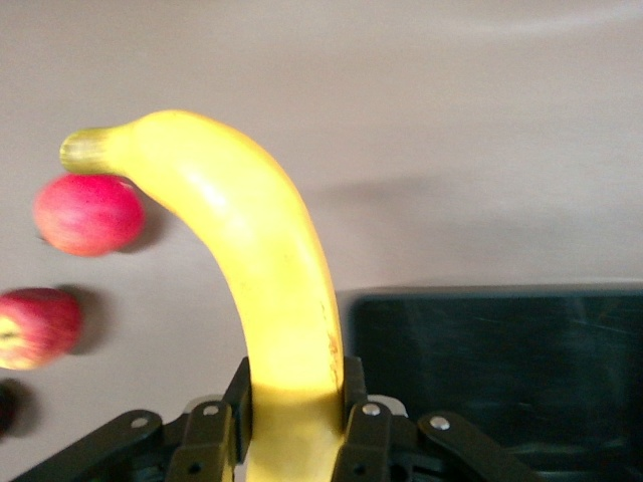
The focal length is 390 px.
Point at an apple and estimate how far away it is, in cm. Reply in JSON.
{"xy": [41, 318], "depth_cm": 32.9}
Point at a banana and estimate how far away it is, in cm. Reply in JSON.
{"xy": [195, 165], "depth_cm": 11.9}
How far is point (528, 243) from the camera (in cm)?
34.8
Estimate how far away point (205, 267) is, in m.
0.370
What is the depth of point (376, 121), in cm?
35.6
